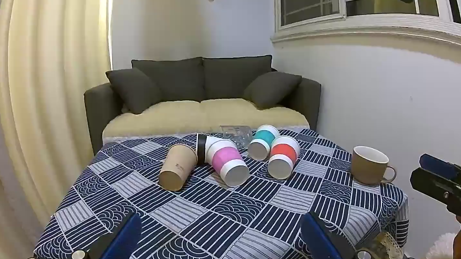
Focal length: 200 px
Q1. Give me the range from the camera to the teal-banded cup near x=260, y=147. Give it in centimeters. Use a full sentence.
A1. Looking through the camera, the teal-banded cup near x=260, y=147 is about 48.6 centimeters away.

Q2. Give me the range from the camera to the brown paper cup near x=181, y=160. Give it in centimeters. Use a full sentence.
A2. Looking through the camera, the brown paper cup near x=181, y=160 is about 39.2 centimeters away.

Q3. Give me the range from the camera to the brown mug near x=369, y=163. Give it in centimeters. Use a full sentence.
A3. Looking through the camera, the brown mug near x=369, y=163 is about 35.7 centimeters away.

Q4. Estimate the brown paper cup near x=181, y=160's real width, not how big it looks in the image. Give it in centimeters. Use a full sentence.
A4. From the image, the width of the brown paper cup near x=181, y=160 is estimated at 5.5 centimeters.

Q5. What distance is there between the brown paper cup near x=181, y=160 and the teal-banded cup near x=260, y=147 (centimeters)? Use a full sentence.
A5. The 3D distance between the brown paper cup near x=181, y=160 and the teal-banded cup near x=260, y=147 comes to 20.1 centimeters.

